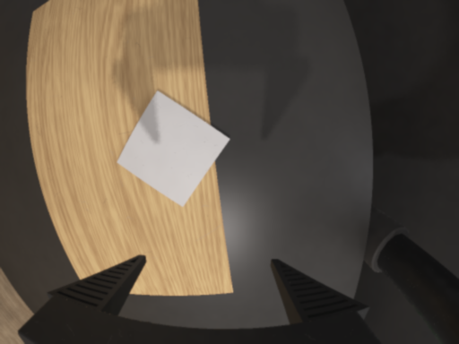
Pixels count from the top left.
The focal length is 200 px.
<question>Before grasping the tile at [171, 149], what lateral and vertical alignment move is needed in cm? A rough figure will do. Format: JSON Count right and down as positive.</question>
<answer>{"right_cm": -4, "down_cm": -8}</answer>
<question>Tell me the up/down offset of point [244, 174] relative to the end effector's line of sight in the wrist image. [cm] A rough figure will do. Format: JSON Count down as positive.</question>
<answer>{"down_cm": -5}</answer>
<question>From the jaws, how far left or right is point [324, 12] in cm? A rough figure will do. Format: JSON Use signs: + is right.</question>
<answer>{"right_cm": 13}</answer>
<question>Straight-line distance, gripper fingertips to point [301, 232] in cm? A rough figure will do. Format: JSON</question>
<answer>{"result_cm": 16}</answer>
<question>tcp to the tile at [171, 149] along the approach axis, how far
[cm] A rough figure will do. Format: JSON</question>
<answer>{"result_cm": 9}</answer>
<question>By how much should the gripper move forward to bring its tips level with point [324, 12] in cm? A rough figure will do. Format: JSON</question>
<answer>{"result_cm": 7}</answer>
